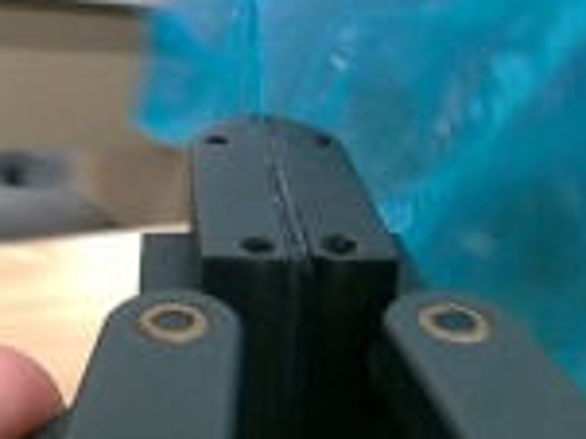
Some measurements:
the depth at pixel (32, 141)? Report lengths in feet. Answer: Approximately 6.1 feet
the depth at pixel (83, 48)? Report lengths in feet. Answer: Approximately 6.1 feet
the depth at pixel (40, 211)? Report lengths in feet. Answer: Approximately 7.9 feet
